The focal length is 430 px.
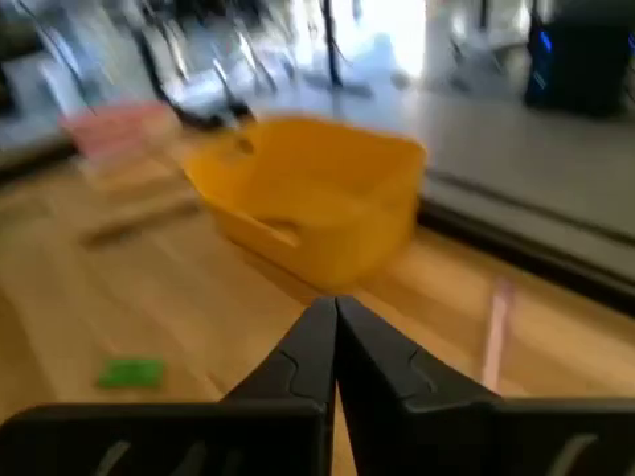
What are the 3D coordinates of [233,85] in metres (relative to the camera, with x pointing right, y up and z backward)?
(-0.732, 1.325, -3.680)

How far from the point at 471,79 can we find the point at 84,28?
9.045 ft

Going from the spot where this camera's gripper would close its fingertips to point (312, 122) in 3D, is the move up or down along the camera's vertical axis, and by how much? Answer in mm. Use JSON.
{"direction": "up", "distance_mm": 141}

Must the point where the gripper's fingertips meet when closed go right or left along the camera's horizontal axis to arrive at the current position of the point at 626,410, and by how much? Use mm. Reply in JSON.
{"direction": "right", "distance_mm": 20}

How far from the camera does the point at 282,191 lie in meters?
0.483

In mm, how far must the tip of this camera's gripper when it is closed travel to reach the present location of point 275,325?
229

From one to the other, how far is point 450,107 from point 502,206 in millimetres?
1173

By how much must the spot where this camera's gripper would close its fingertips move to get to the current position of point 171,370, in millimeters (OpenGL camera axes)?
(-112, -78, -195)

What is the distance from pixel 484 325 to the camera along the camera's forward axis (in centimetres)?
31.0

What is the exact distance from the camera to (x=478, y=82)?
308.1 cm

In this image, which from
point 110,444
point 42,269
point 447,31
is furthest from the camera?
point 447,31

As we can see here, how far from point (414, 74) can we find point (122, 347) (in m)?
3.484

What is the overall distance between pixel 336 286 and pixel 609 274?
0.682 ft

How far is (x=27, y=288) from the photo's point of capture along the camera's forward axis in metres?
0.399

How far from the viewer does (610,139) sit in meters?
2.232

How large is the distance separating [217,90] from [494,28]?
2385 mm

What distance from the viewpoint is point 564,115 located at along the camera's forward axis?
99.14 inches

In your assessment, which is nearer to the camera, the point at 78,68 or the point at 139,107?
the point at 139,107

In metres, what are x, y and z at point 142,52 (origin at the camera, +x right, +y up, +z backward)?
(-1.019, 1.079, -2.425)

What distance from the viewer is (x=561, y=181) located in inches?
78.12

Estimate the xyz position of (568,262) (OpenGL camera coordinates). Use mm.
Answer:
(198, -19, -347)

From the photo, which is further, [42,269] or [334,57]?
[334,57]

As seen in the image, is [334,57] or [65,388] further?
[334,57]

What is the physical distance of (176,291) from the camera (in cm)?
37.5

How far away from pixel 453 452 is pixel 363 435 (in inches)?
1.45

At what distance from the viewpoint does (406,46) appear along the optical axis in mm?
3971

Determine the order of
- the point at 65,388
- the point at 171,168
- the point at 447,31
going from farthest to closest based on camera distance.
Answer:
1. the point at 447,31
2. the point at 171,168
3. the point at 65,388
